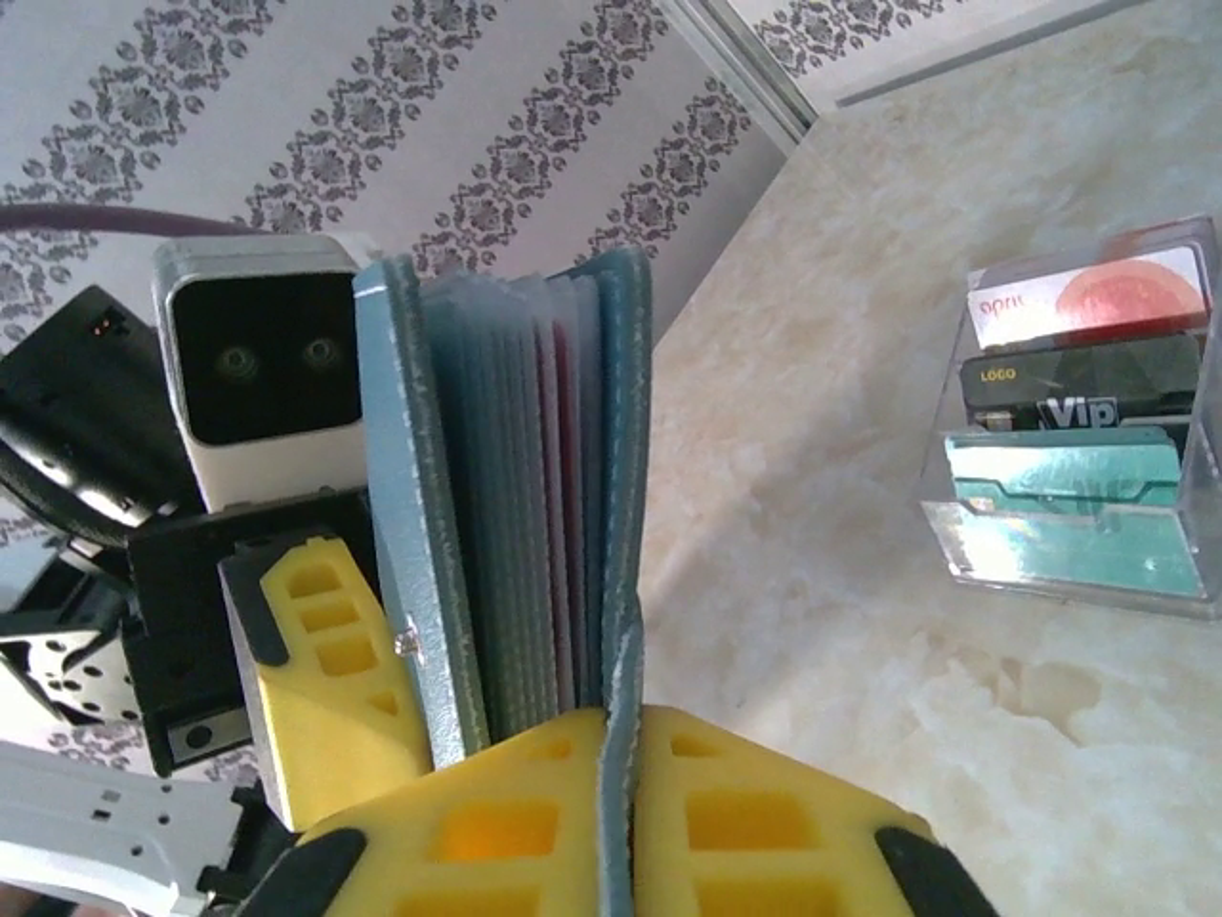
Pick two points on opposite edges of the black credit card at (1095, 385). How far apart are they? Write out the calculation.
Real span ≈ 8.6 cm
Opposite edges: (965, 400), (1198, 374)
Span in pixels = sqrt((1198 - 965)^2 + (400 - 374)^2) = 234 px
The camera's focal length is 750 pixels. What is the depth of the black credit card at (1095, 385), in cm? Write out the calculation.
Distance from the camera = focal length * real span / span in pixels = 750 * 8.6 / 234 = 27.6 cm
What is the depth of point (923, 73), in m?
0.66
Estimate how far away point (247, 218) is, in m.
0.66
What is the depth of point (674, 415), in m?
0.65
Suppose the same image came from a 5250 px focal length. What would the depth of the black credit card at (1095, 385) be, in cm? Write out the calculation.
Distance from the camera = focal length * real span / span in pixels = 5250 * 8.6 / 234 = 192.9 cm
